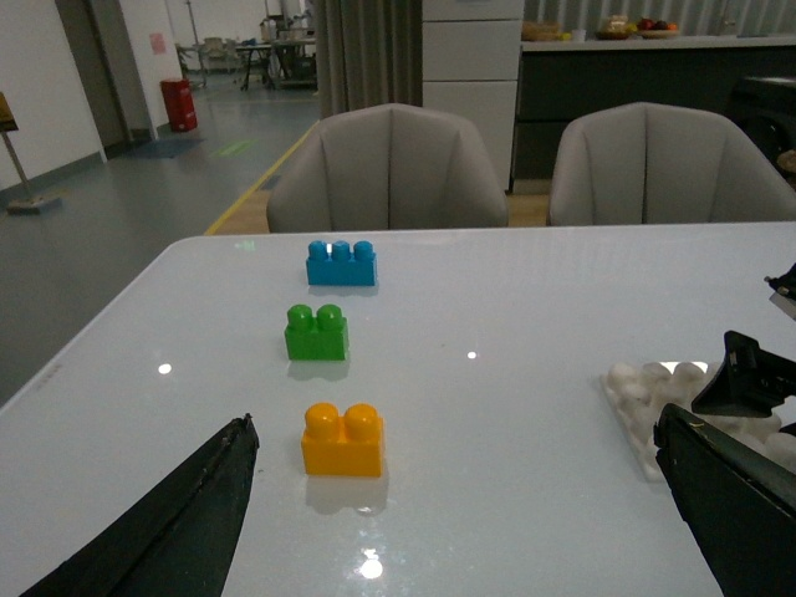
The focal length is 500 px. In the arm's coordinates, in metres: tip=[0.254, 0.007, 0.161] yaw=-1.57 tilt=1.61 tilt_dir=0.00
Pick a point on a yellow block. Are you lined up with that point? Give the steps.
Yellow block: pixel (342, 440)
Going straight down, the gripper lands: below the image
Error right in the image: about -0.047 m
Error up in the image: about 0.218 m
Image right, in the arm's axes = (cos(yaw), sin(yaw)) = (cos(-1.57), sin(-1.57)) = (0.001, -1.000)
Image up, in the arm's axes = (-sin(yaw), cos(yaw)) = (1.000, 0.001)
Move = error right * image right + error up * image up = -0.047 * (0.001, -1.000) + 0.218 * (1.000, 0.001) = (0.218, 0.047) m
Target = tip + move = (0.254, 0.007) + (0.218, 0.047) = (0.472, 0.054) m
Length of the move = sqrt(0.218^2 + 0.047^2) = 0.223 m
Lined up (within 0.02 m)? 0.223 >= 0.02, so no
